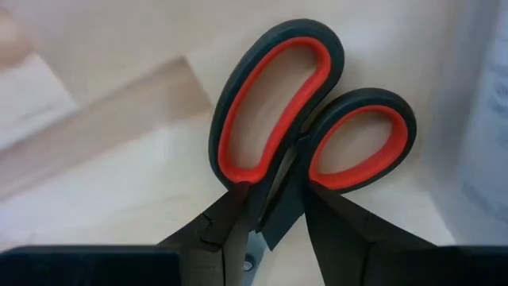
[request] How big a vertical shift, in the gripper's own frame, aims the gripper at the red scissors seen at (302, 32)?
[reply] up by 6.1 centimeters
[request] how much to nudge the hand left or right for the red scissors seen at (302, 32)
[reply] right by 0.4 centimeters
